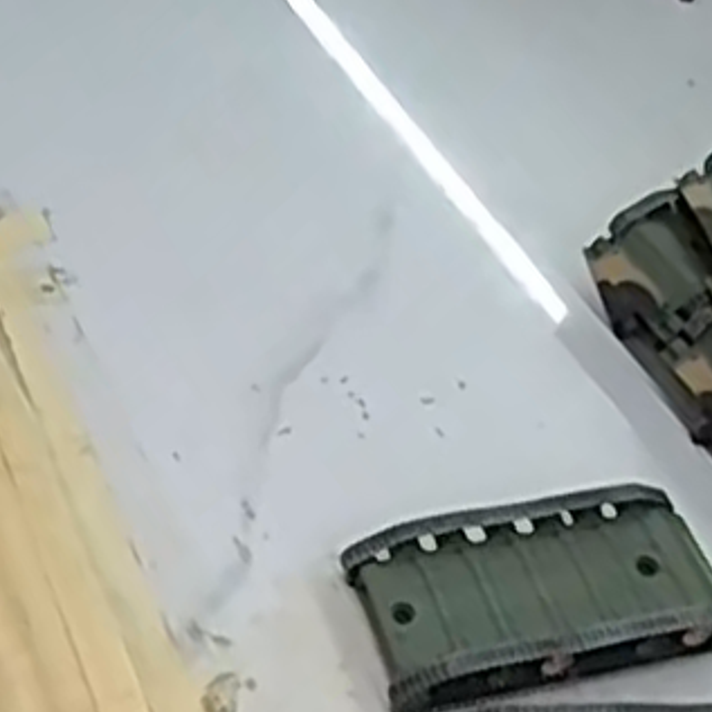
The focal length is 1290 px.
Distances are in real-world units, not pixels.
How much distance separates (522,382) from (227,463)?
3.82 inches

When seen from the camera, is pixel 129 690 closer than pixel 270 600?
Yes

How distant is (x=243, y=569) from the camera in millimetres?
337

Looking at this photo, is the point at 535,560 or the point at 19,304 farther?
the point at 19,304

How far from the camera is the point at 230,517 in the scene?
34.7cm

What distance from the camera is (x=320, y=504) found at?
355mm

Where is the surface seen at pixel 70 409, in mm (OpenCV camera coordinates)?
(-80, 15, 361)

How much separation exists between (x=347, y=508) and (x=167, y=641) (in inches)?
2.54

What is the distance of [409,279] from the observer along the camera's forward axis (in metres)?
0.425

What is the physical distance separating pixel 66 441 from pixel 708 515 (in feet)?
0.591

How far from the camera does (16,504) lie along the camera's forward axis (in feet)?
1.087

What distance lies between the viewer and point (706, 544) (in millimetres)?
364

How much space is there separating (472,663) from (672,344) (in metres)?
0.132

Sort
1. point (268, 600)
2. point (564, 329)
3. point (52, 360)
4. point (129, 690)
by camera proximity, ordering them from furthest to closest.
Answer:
point (564, 329) > point (52, 360) > point (268, 600) > point (129, 690)

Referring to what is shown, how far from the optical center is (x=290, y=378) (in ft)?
1.267

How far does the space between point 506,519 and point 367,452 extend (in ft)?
0.159

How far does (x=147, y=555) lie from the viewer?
0.332 metres

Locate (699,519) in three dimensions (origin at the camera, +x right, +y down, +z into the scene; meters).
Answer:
(0.095, 0.045, 0.371)

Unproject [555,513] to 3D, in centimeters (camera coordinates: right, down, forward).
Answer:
(5.1, 4.0, 34.3)

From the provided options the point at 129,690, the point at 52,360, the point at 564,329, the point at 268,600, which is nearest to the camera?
the point at 129,690

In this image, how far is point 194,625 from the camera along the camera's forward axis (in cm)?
32.3

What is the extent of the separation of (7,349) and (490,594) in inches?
6.03

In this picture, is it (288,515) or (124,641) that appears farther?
(288,515)
